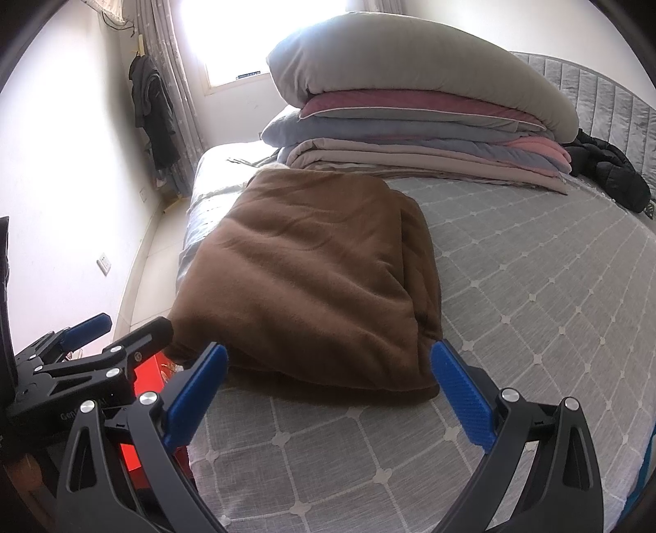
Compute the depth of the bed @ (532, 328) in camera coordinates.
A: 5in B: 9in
B
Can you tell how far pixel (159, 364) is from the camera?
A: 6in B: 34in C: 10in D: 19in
D
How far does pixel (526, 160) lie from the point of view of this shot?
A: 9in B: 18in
B
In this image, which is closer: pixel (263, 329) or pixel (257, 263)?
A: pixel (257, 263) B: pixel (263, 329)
B
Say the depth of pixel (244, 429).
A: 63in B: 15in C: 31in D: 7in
D
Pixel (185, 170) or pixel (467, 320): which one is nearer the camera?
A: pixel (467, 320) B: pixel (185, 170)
A
